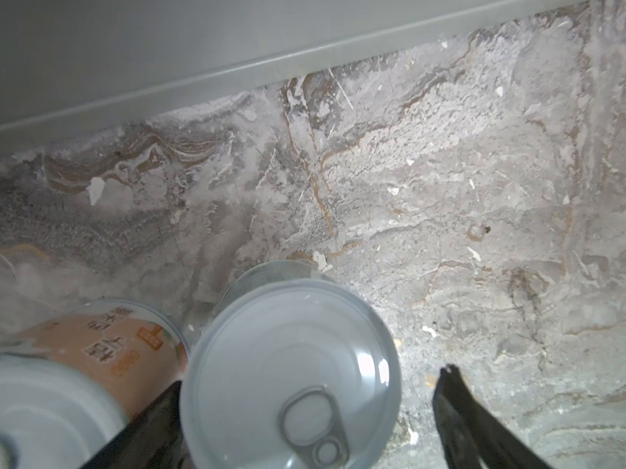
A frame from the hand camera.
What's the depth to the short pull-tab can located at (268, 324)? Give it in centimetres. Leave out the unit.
8.6

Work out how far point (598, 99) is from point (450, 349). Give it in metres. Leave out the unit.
0.193

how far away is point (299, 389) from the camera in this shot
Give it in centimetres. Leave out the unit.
9.0

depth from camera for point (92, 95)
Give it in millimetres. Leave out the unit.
125

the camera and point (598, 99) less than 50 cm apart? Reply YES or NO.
YES.

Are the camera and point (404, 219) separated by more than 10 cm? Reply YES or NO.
YES.

